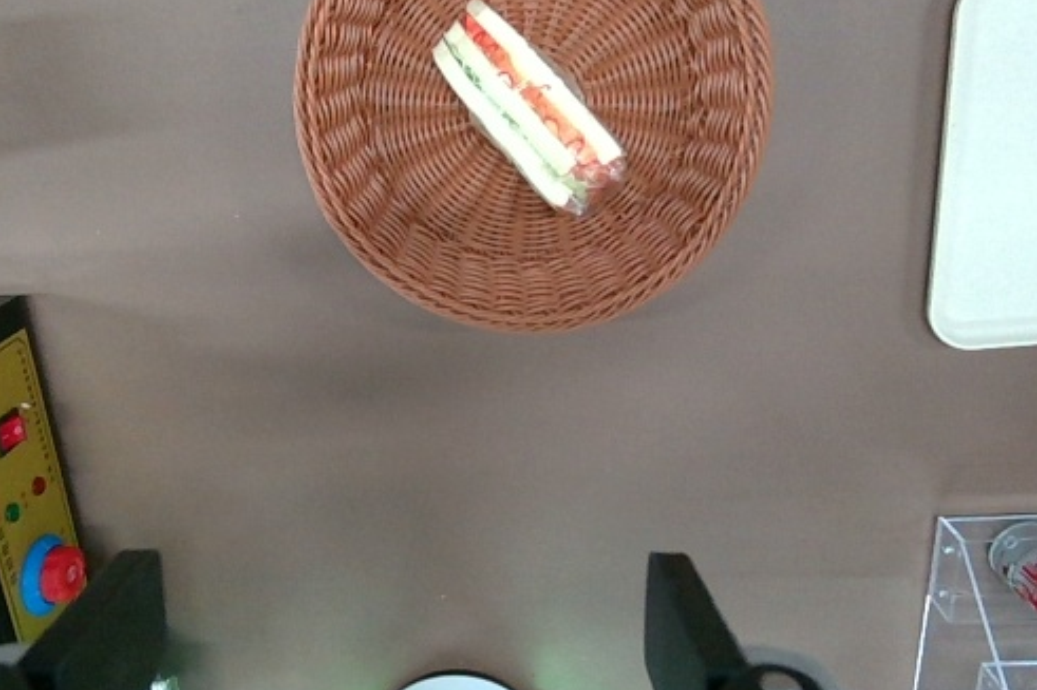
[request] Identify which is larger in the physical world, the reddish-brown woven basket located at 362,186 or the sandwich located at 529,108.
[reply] The reddish-brown woven basket
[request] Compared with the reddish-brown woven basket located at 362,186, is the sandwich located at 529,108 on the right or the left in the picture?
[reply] Right
